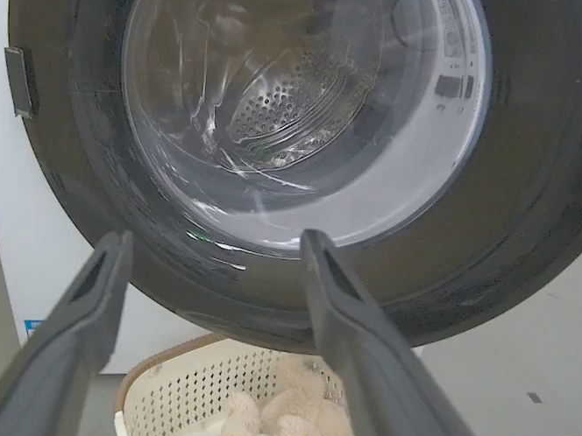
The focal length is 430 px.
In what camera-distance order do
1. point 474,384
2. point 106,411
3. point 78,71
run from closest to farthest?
point 78,71 → point 106,411 → point 474,384

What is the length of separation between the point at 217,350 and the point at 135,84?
0.355 meters

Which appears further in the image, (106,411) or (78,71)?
(106,411)

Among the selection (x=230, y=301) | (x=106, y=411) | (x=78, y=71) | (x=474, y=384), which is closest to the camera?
(x=78, y=71)

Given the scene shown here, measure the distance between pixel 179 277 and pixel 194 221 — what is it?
6.4 cm

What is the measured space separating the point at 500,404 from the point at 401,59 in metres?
0.603

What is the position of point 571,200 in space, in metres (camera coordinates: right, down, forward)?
(0.230, -0.015, 0.387)

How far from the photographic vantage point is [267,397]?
62.8 cm

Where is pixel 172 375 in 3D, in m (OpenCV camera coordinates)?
(-0.152, 0.204, 0.535)

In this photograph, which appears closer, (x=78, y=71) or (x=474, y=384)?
(x=78, y=71)

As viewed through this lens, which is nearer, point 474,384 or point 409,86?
point 409,86

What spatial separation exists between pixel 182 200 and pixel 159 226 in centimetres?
4.1

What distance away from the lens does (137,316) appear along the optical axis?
559mm

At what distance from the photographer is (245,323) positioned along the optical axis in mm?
455

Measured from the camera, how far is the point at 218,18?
1.425 feet

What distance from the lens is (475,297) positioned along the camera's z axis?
0.423 m

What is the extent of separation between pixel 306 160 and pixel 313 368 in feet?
0.931

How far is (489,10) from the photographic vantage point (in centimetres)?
41.5

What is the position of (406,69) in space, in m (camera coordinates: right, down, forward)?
(0.123, -0.160, 0.484)

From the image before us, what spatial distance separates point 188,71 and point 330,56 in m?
0.155

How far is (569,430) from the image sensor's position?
0.737 m

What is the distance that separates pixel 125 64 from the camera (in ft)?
1.344

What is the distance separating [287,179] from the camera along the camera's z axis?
0.534 m
